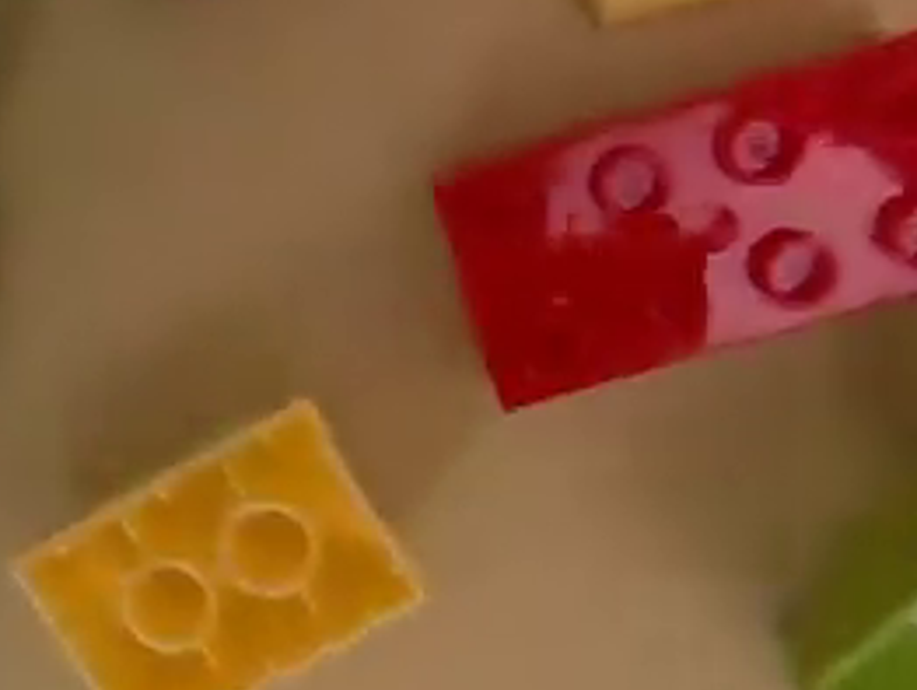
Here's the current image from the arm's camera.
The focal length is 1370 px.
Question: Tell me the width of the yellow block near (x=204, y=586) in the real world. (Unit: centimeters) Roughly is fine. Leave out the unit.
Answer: 3

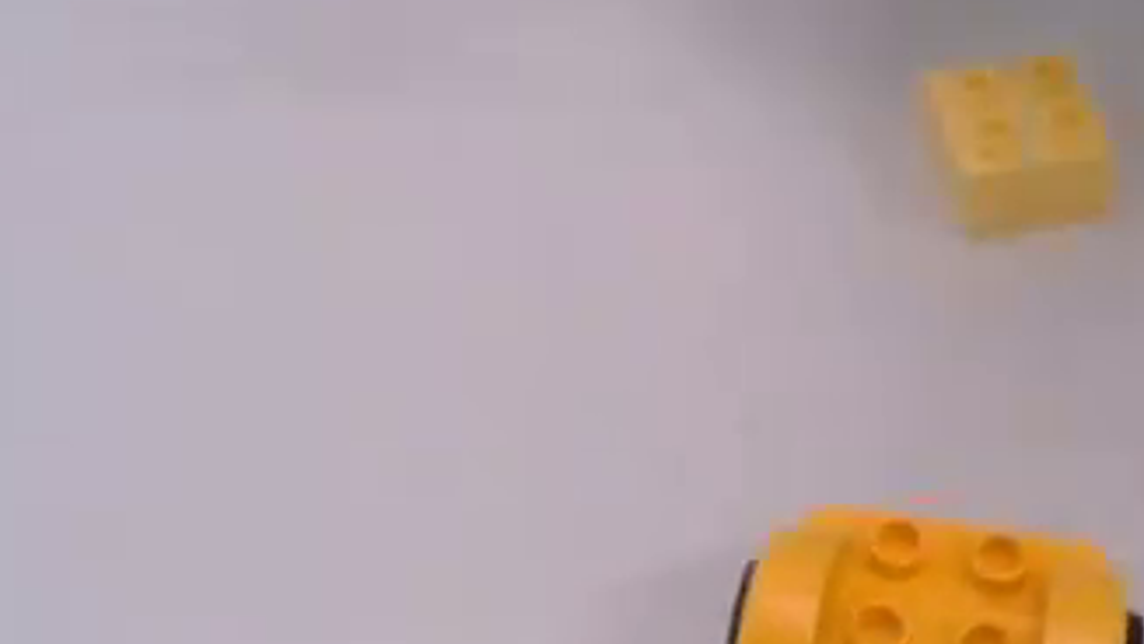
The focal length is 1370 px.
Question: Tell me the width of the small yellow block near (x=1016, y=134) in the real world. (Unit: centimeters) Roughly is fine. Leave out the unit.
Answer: 3

